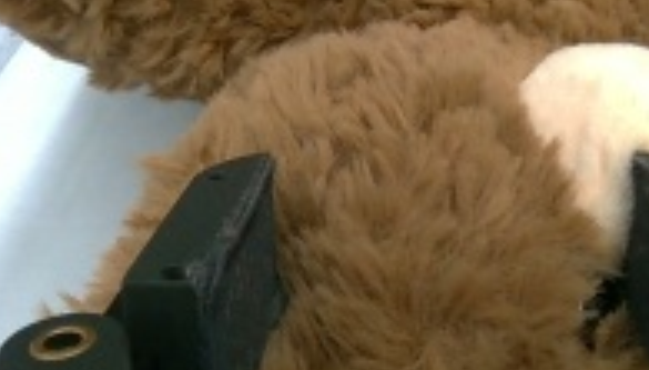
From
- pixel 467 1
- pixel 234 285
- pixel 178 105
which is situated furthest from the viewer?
pixel 178 105

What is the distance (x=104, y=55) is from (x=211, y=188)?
0.307 ft

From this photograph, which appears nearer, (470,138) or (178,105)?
(470,138)

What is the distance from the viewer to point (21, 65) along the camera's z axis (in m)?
0.28

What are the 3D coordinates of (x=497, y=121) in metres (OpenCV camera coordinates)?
(0.024, -0.009, 0.096)

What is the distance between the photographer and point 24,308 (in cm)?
22.5

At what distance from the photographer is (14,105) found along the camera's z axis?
0.27m

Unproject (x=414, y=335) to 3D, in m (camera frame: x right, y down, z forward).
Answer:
(0.011, 0.018, 0.086)

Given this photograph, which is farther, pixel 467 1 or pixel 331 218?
pixel 467 1

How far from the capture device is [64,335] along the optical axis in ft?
0.22

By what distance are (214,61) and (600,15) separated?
0.09 m

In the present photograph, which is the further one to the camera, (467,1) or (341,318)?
(467,1)

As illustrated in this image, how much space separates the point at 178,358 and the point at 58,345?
1.1 centimetres

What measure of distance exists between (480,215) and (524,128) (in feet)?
0.05

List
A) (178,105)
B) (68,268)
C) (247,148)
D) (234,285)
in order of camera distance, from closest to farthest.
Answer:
(234,285) < (247,148) < (68,268) < (178,105)

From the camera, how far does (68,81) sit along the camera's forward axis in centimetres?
27.1

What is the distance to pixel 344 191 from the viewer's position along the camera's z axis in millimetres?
94

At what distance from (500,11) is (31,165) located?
17.4 centimetres

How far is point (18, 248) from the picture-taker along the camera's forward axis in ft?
0.78

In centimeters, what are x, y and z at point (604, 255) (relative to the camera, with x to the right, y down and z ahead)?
(3.7, 0.9, 9.2)

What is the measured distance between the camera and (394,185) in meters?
0.09

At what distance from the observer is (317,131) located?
9.9 cm
